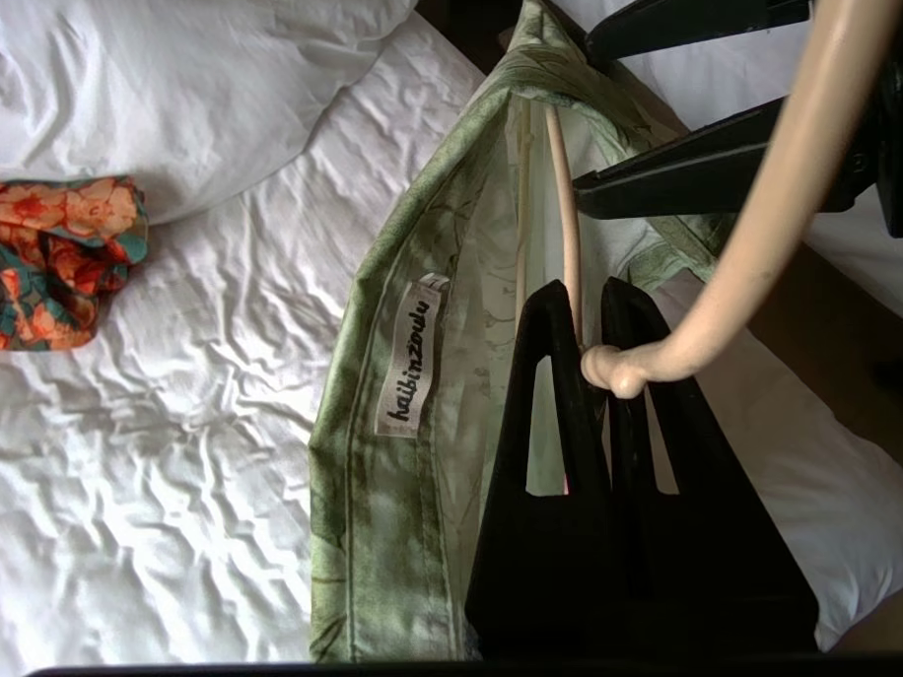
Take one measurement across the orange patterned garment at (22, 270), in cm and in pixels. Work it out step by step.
Real size ~ 22.6 cm
Edge pixels: (21, 181), (24, 348)
Apparent size = sqrt((24 - 21)**2 + (348 - 181)**2) = 167 px
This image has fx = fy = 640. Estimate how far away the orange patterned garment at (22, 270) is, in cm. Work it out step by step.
Distance = focal length * real size / apparent size = 640 * 22.6 / 167 = 86.6 cm
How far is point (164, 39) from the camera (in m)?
0.854
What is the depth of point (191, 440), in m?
0.815
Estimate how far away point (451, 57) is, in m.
1.173
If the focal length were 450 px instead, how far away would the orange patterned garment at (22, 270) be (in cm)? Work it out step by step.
Distance = focal length * real size / apparent size = 450 * 22.6 / 167 = 60.9 cm
